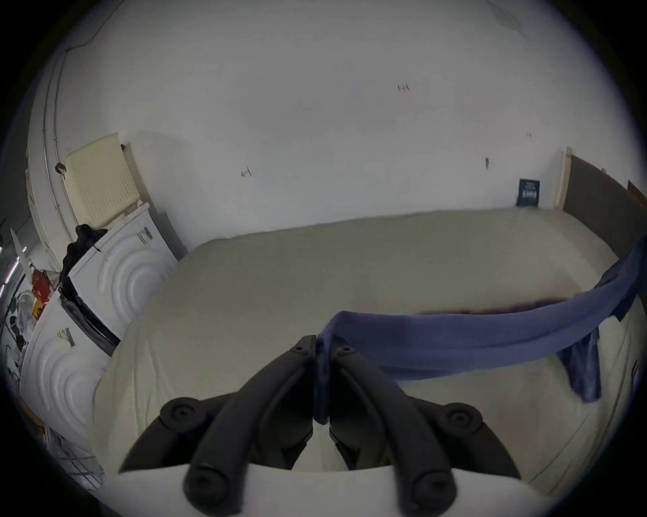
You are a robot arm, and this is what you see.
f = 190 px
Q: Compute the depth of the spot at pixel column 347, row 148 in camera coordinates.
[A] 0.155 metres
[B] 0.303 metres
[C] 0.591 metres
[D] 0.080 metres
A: [C]
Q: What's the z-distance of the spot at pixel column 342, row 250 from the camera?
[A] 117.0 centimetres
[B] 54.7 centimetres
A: [B]
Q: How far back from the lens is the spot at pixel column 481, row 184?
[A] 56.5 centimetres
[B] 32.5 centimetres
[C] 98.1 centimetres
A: [A]
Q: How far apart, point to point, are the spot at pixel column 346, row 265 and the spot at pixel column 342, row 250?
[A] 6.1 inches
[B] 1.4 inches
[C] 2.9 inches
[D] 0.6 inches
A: [C]
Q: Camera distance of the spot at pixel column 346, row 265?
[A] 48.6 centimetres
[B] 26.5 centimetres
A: [A]
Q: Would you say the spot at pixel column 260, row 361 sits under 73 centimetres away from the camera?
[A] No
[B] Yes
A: [B]
